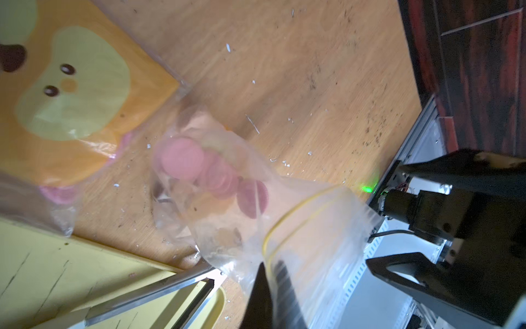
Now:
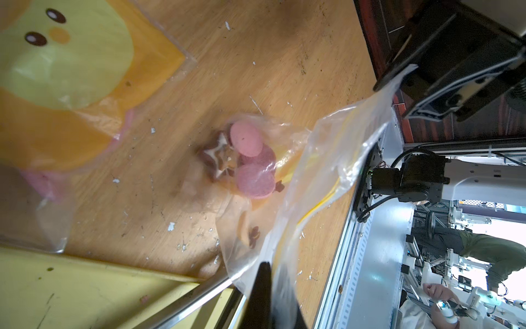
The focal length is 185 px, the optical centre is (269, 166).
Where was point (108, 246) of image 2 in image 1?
[108, 233]
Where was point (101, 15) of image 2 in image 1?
[106, 59]
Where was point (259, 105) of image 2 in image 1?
[254, 122]
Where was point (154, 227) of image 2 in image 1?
[145, 223]
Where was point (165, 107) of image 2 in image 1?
[160, 127]
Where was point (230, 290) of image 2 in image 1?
[204, 282]
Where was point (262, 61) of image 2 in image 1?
[263, 79]
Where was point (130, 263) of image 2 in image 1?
[123, 248]
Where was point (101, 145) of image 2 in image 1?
[98, 165]
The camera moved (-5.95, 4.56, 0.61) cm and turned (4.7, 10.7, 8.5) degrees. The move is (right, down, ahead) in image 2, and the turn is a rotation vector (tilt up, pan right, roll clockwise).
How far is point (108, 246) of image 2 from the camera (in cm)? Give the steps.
Match in image 1: (108, 233)
Lens distortion: small
Without the rotation = (108, 233) rotated by (-4.7, -10.7, -8.5) degrees = (42, 300)
Parallax in x = 42 - 108 = -66 px
Pixels from centre = 42 - 269 = -227 px
Depth = (focal length × move right - pixels from centre × move ahead) / parallax = (185 × (-5.95) - (-227) × 0.61) / (-66) = (-1100.75 - (-138.47)) / (-66) = -962.28 / (-66) = 14.6 cm
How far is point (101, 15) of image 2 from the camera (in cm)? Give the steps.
Match in image 1: (106, 59)
Lens distortion: small, but non-square pixels can throw off triangulation
Depth by eye ≈ 12.3 cm
